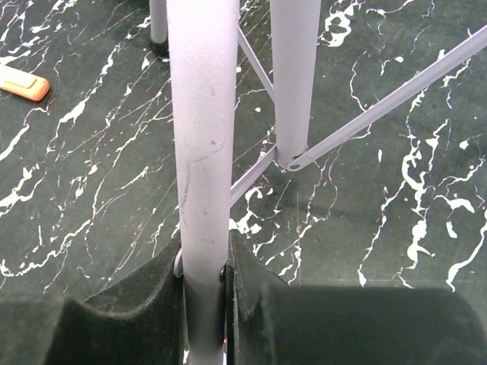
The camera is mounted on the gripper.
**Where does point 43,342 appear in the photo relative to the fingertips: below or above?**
In the photo, point 43,342 is below the fingertips.

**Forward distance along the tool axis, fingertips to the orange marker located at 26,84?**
Roughly 8.1 in ahead of the tips.

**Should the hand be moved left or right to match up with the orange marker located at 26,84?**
It's left for the orange marker located at 26,84.

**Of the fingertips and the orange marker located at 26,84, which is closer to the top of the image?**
The orange marker located at 26,84 is nearer the top of the image than the fingertips.

